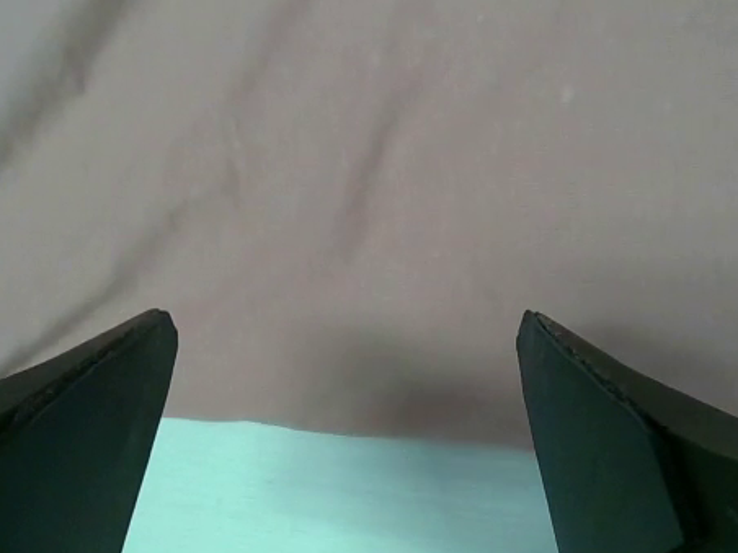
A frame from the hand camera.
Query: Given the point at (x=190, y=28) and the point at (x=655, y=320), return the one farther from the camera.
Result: the point at (x=190, y=28)
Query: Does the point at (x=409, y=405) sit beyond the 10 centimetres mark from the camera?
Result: yes
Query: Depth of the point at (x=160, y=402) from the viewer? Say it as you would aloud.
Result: fourteen centimetres
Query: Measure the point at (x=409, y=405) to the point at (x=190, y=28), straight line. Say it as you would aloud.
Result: sixteen centimetres
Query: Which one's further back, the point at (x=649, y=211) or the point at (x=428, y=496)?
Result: the point at (x=428, y=496)
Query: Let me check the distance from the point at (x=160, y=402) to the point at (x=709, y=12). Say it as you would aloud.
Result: eighteen centimetres
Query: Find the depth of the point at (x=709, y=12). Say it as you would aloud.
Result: eighteen centimetres
